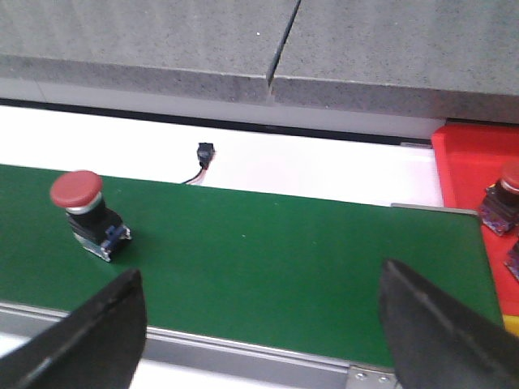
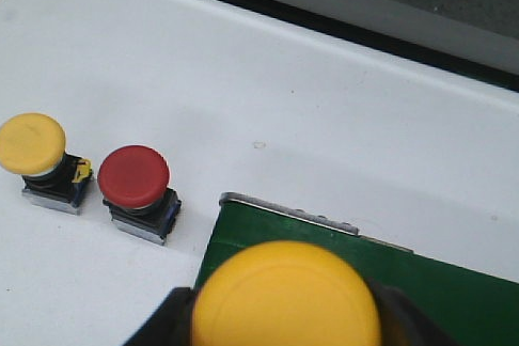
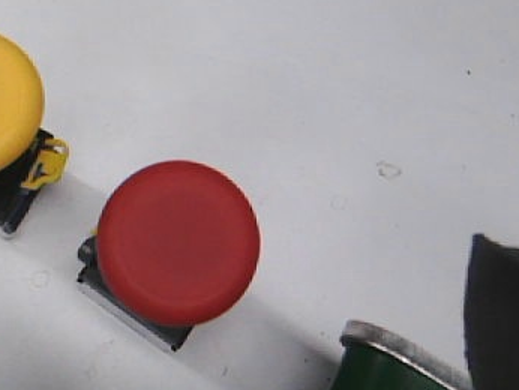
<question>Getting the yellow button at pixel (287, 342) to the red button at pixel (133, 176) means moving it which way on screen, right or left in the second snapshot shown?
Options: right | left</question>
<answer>left</answer>
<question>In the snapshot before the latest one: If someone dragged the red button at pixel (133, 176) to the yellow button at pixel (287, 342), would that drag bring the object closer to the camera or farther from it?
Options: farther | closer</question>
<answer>closer</answer>
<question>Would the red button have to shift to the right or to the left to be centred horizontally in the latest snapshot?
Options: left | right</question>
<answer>right</answer>
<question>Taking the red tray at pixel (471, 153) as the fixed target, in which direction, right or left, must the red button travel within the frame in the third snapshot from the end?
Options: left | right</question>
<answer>right</answer>
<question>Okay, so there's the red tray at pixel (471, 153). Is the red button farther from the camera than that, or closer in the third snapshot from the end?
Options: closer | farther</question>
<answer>closer</answer>
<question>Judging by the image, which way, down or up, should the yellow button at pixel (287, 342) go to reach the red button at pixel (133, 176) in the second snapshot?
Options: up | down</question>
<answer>up</answer>
